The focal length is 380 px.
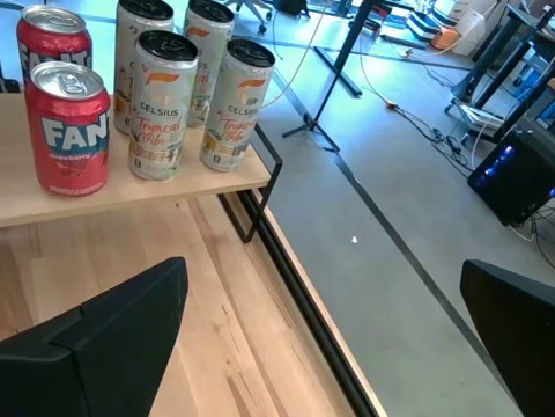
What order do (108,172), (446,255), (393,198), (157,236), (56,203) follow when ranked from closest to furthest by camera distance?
(56,203)
(108,172)
(157,236)
(446,255)
(393,198)

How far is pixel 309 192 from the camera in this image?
212.7cm

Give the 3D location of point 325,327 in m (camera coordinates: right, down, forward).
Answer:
(0.071, 0.172, 0.542)

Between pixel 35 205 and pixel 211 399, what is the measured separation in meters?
0.286

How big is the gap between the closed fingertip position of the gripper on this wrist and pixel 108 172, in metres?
0.368

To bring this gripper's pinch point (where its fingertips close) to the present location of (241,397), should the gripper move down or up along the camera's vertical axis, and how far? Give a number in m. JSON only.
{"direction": "down", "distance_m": 0.211}

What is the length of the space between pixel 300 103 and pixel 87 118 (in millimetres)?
2582

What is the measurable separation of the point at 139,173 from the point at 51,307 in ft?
0.642

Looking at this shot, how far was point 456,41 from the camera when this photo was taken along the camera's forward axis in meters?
4.955

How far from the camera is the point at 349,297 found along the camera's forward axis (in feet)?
5.633

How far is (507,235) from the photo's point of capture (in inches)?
97.92

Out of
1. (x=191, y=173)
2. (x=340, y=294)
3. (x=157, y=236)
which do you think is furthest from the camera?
(x=340, y=294)

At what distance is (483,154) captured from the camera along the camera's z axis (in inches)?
127.36

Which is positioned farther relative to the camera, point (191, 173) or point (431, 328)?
point (431, 328)

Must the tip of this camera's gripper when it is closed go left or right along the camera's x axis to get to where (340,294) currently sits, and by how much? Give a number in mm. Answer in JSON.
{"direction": "right", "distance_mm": 275}

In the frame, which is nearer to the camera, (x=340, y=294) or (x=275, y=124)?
(x=340, y=294)

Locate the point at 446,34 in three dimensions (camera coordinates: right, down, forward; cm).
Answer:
(229.2, -235.4, 492.0)

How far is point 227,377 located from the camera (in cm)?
46.8

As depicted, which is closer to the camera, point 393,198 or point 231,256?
point 231,256

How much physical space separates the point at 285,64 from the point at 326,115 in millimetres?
689

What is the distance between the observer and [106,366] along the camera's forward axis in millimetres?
69

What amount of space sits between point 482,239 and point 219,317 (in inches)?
91.52

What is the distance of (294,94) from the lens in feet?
9.393

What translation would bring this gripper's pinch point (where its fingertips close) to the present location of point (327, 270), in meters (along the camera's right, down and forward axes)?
(0.226, 0.277, 1.676)

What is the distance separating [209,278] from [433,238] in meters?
1.953

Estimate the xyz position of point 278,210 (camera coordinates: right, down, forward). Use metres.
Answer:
(0.006, 0.009, 1.954)

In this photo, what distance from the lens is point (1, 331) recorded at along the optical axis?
42.6cm
